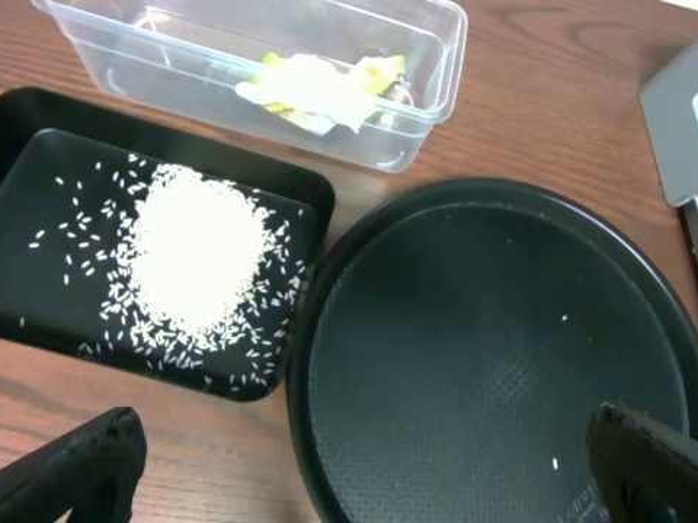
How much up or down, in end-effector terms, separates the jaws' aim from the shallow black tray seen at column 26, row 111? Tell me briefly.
Looks like 1.6 centimeters up.

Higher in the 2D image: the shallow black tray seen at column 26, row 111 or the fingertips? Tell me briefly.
In the 2D image, the shallow black tray seen at column 26, row 111 appears higher than the fingertips.

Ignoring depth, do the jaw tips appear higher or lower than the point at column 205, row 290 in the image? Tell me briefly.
The jaw tips are lower in the image.

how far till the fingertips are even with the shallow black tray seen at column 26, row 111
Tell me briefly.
32.0 centimeters.

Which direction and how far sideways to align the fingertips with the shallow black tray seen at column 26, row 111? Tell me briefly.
From here, 27.7 centimeters to the left.

